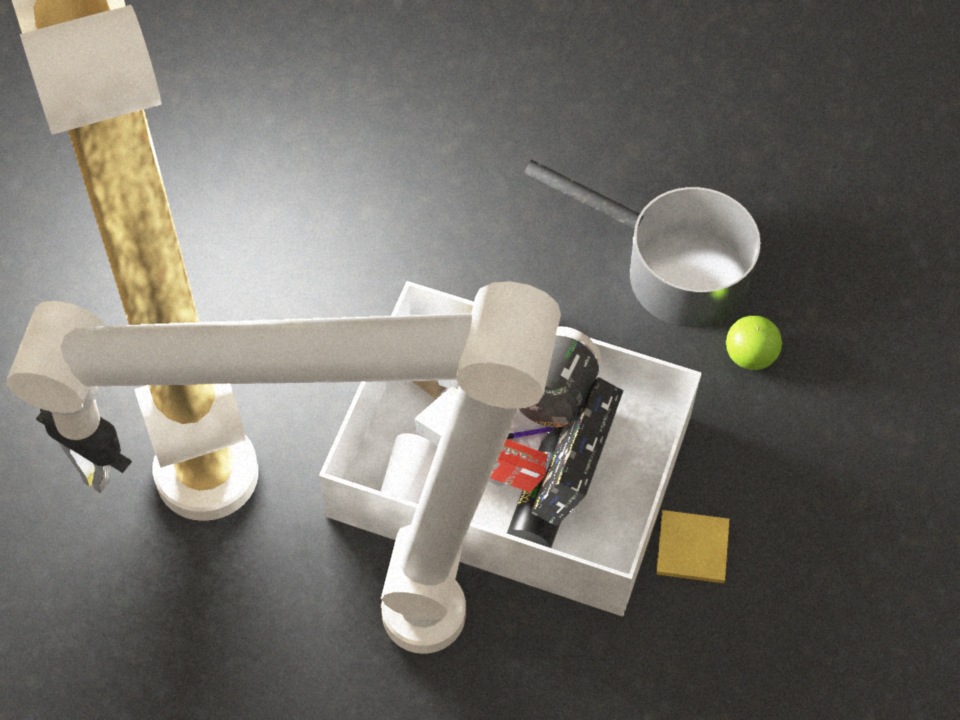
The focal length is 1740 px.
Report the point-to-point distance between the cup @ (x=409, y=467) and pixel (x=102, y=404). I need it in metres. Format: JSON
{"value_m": 0.4}

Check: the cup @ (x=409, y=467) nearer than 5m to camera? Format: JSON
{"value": true}

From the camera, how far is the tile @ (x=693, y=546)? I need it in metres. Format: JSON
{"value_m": 2.2}

